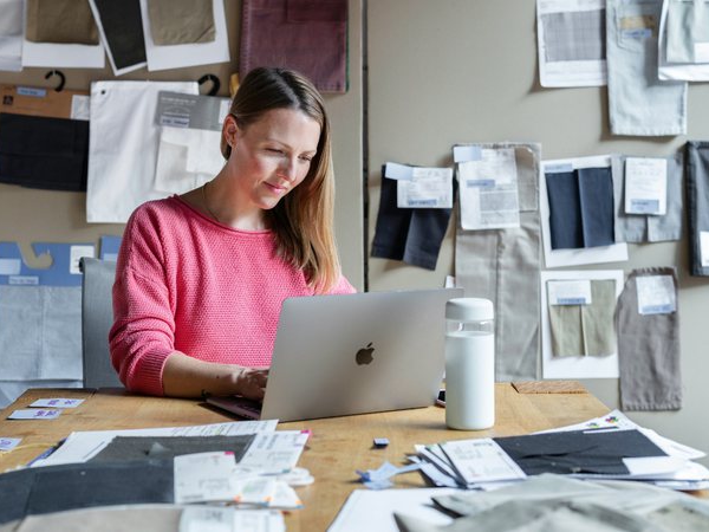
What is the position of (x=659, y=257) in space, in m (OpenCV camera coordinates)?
(0.92, -0.03, 2.61)

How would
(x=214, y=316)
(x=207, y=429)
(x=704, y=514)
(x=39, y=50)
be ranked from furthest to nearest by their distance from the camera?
(x=39, y=50), (x=214, y=316), (x=207, y=429), (x=704, y=514)

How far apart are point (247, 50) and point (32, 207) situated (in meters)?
0.80

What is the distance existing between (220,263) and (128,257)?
195 millimetres

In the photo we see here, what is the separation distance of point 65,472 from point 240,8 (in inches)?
75.7

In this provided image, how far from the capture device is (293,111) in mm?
1718

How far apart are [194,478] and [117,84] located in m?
1.90

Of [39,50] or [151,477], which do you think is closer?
[151,477]

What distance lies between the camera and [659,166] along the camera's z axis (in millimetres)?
2598

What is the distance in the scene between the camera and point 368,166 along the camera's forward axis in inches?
102

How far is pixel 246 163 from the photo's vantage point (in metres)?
1.74

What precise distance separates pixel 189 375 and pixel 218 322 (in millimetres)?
272

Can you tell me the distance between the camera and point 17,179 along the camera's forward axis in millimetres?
2597

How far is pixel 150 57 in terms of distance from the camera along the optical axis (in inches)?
102

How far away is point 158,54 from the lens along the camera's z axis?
2.60 meters

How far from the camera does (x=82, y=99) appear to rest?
260 centimetres

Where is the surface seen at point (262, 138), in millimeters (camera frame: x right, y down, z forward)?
(-182, -252, 1727)

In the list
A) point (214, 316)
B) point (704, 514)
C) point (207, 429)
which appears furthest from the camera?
point (214, 316)

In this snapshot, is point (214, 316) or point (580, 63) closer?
point (214, 316)

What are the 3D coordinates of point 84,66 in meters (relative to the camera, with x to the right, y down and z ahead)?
(-0.81, -0.59, 2.60)

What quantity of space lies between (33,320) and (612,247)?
5.75ft

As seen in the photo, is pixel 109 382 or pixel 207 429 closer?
pixel 207 429

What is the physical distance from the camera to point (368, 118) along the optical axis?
259 cm
